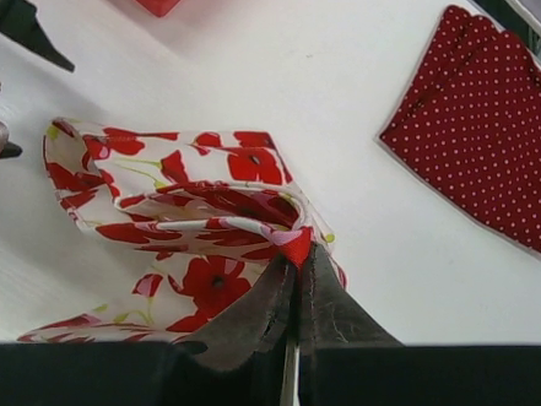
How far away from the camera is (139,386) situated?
0.033 m

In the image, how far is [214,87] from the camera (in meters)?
0.469

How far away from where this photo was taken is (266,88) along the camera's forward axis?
0.481 metres

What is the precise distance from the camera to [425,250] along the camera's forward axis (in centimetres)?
49.7

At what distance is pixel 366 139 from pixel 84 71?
0.275 m

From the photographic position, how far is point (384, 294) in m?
0.480

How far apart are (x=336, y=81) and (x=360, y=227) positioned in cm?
15.4

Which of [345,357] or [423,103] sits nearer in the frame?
[345,357]

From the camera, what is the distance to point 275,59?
48.8 centimetres

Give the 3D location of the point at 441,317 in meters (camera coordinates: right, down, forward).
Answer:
(0.177, 0.119, 0.491)

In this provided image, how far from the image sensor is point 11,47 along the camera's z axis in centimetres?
43.5

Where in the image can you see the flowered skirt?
(189, 207)

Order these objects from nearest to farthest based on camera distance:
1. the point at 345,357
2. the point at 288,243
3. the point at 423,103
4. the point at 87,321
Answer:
1. the point at 345,357
2. the point at 288,243
3. the point at 87,321
4. the point at 423,103

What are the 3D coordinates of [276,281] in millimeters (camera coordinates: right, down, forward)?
(2, 18, 110)

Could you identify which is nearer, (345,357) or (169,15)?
(345,357)

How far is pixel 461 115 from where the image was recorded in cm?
50.9

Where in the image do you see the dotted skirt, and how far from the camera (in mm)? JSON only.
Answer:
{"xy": [498, 146], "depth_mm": 517}

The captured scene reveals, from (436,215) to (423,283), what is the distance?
0.075 meters

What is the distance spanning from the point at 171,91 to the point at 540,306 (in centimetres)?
46.0
